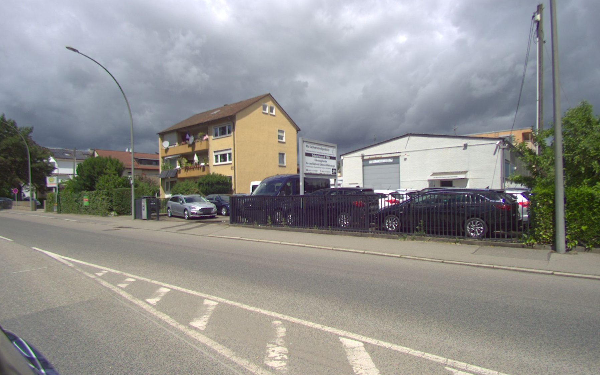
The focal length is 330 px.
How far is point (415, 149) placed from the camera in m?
31.0

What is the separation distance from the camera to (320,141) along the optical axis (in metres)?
14.7

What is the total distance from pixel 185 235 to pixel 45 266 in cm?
693

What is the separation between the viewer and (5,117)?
1783 inches

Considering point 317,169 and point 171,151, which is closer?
point 317,169

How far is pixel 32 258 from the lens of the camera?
813 centimetres

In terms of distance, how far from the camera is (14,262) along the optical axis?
7754 millimetres

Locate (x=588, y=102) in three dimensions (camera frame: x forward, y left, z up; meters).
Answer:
(8.10, -6.98, 2.01)

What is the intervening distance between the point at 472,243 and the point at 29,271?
414 inches

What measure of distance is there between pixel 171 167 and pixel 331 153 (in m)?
30.4

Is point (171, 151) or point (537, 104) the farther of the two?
point (171, 151)

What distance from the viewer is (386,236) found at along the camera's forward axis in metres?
10.7

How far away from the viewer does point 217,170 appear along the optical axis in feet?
117

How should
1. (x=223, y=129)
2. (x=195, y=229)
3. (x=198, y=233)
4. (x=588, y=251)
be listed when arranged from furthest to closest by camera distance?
1. (x=223, y=129)
2. (x=195, y=229)
3. (x=198, y=233)
4. (x=588, y=251)

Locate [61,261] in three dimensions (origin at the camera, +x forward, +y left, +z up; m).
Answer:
(7.82, 5.60, -1.69)

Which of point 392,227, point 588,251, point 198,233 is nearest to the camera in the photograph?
point 588,251

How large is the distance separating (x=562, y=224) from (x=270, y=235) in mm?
8624

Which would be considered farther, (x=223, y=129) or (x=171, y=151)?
(x=171, y=151)

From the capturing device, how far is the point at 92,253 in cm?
893

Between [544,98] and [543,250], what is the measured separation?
429 centimetres

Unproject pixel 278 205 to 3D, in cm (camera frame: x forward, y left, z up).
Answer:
(1382, 90, -74)

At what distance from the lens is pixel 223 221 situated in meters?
19.3

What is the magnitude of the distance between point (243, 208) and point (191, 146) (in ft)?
82.4
